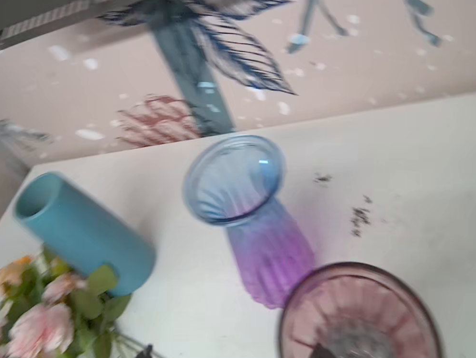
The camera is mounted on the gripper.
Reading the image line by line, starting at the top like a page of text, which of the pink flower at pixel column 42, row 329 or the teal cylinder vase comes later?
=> the pink flower
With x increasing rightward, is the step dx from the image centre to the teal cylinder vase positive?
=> no
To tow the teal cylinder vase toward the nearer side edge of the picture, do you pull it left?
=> yes
